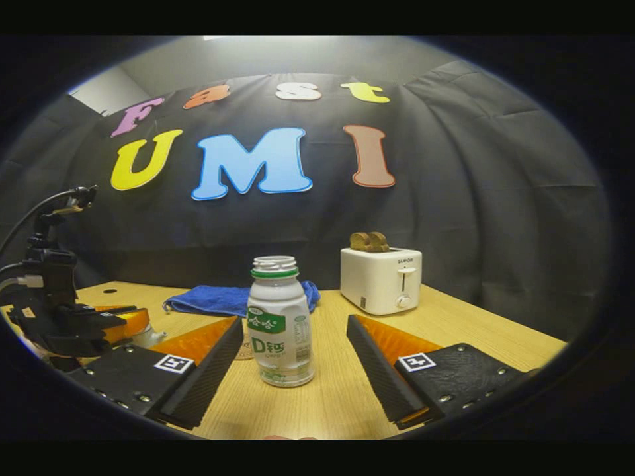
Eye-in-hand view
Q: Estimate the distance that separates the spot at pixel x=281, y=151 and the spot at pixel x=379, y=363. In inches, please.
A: 23.9 inches.
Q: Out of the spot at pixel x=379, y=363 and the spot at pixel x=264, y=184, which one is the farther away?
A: The spot at pixel x=264, y=184.
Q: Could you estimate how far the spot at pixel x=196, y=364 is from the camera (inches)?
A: 2.4 inches.
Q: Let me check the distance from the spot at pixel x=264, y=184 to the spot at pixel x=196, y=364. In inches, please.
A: 21.8 inches.
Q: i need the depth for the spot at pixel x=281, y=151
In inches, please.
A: 21.4 inches.
